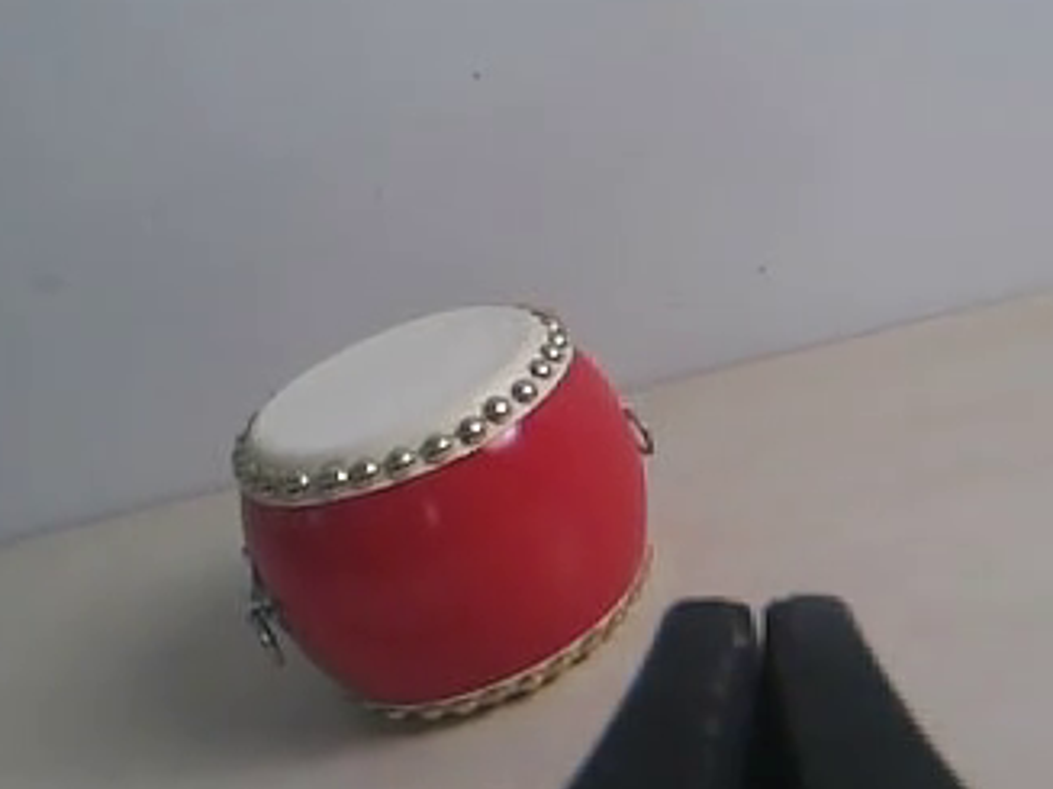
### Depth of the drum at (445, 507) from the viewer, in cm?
Close to 48.5 cm.

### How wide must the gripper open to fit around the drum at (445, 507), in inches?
I'd put it at 5.1 in.

